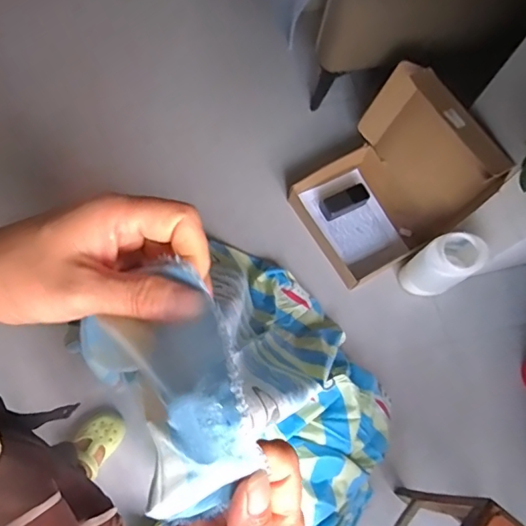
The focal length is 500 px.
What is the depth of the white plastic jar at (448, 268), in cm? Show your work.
Edges: (402, 288), (483, 240)
True span ≈ 23.9 cm
Span in the image = √((483 − 402)² + (288 − 240)²) = 94 px
Depth = focal length × true span / span in the image = 500 × 23.9 / 94 = 127.1 cm
